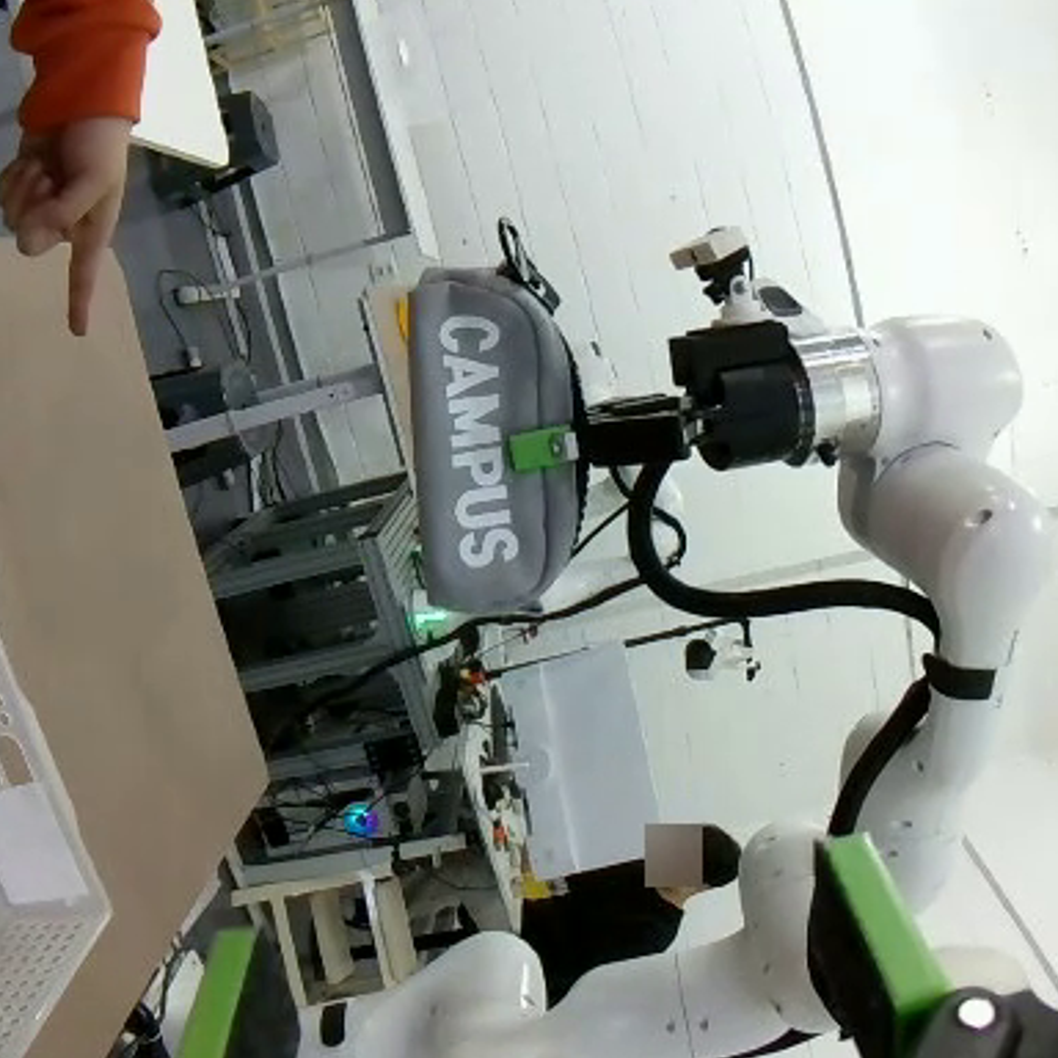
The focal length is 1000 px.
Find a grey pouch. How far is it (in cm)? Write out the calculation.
Location: (494, 378)
Opposite edges: (490, 272), (502, 610)
Size in pixels = sqrt((502 - 490)^2 + (610 - 272)^2) = 338 px
Actual size ≈ 20.2 cm
Distance from the camera = focal length * actual size / size in pixels = 1000 * 20.2 / 338 = 59.8 cm
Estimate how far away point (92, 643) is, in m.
0.762
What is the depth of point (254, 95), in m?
3.363
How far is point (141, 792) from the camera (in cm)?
79.3
